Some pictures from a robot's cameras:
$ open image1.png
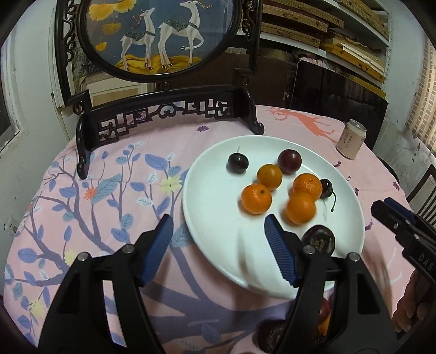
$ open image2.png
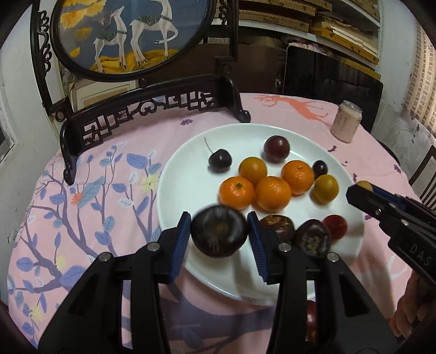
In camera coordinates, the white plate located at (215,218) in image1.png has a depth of 192 millimeters.
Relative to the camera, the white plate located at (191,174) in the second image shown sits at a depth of 213 millimeters.
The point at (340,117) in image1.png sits 1028 millimeters from the camera.
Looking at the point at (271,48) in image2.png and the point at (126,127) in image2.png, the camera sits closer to the point at (126,127) in image2.png.
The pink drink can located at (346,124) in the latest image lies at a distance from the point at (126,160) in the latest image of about 457 millimeters.
